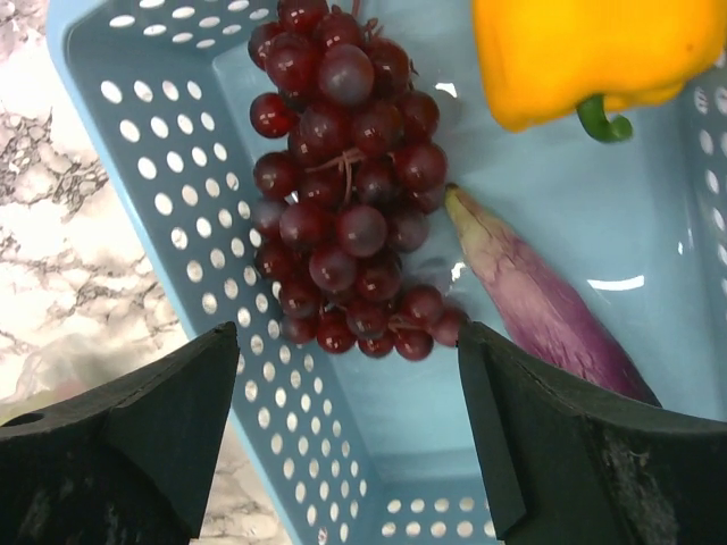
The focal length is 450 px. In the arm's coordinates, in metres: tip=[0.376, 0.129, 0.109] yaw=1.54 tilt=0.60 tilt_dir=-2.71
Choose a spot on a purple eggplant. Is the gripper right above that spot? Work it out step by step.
Purple eggplant: at (549, 320)
Going straight down, the gripper lands at: (387, 284)
Offset right in the picture ≈ 0.067 m
Offset up in the picture ≈ -0.013 m
Picture right, in the arm's axes = (cos(yaw), sin(yaw)) = (cos(1.54), sin(1.54)) = (0.031, 1.000)
Picture up, in the arm's axes = (-sin(yaw), cos(yaw)) = (-1.000, 0.031)
Move = offset right × picture right + offset up × picture up = 0.067 × (0.031, 1.000) + (-0.013) × (-1.000, 0.031) = (0.015, 0.067) m
Goal = tip + move = (0.376, 0.129) + (0.015, 0.067) = (0.391, 0.196) m
Length of the move = √(0.015² + 0.067²) = 0.069 m
Lined up (within 0.02 m)? 0.069 ≥ 0.02, so no
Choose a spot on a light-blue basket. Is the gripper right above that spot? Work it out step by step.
Light-blue basket: at (359, 443)
Going straight down, the gripper lands at: (387, 284)
Offset right in the picture ≈ -0.029 m
Offset up in the picture ≈ -0.122 m
Picture right, in the arm's axes = (cos(yaw), sin(yaw)) = (cos(1.54), sin(1.54)) = (0.031, 1.000)
Picture up, in the arm's axes = (-sin(yaw), cos(yaw)) = (-1.000, 0.031)
Move = offset right × picture right + offset up × picture up = -0.029 × (0.031, 1.000) + (-0.122) × (-1.000, 0.031) = (0.121, -0.033) m
Goal = tip + move = (0.376, 0.129) + (0.121, -0.033) = (0.497, 0.096) m
Length of the move = √(0.121² + (-0.033)²) = 0.125 m
Lined up (within 0.02 m)? 0.125 ≥ 0.02, so no
